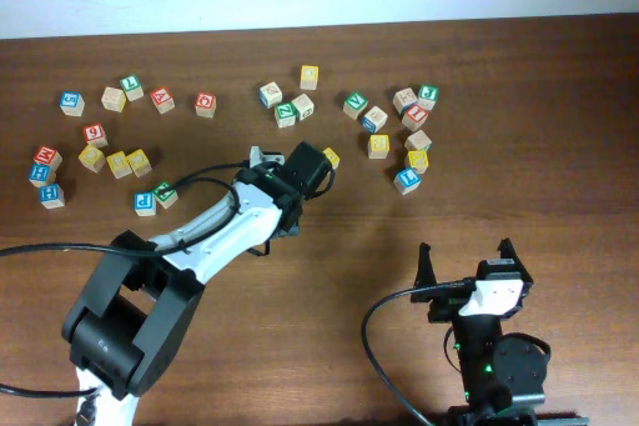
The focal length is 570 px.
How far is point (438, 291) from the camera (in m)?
0.71
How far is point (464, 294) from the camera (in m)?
0.71
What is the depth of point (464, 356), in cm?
70.1
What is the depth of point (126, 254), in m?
0.49
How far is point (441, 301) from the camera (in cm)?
70.2
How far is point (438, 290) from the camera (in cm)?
70.9
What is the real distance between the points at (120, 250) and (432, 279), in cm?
41.1
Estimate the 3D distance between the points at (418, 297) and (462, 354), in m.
0.08
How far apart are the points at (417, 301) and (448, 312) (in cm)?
4.1
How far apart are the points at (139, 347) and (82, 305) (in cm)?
6.5
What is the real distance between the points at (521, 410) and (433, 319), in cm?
14.9
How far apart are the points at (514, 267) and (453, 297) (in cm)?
9.5
